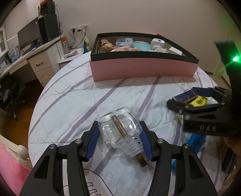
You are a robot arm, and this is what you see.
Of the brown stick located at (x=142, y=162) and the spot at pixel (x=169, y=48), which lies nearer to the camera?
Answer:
brown stick located at (x=142, y=162)
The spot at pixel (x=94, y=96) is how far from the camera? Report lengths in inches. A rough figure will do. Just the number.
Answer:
6
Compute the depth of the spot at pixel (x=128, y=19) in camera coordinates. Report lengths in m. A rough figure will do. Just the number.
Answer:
0.89
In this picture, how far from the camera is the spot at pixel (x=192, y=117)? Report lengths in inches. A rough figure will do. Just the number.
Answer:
3
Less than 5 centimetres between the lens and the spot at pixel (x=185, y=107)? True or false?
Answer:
false
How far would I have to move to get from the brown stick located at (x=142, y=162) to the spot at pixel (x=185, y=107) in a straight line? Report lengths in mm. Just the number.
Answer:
91
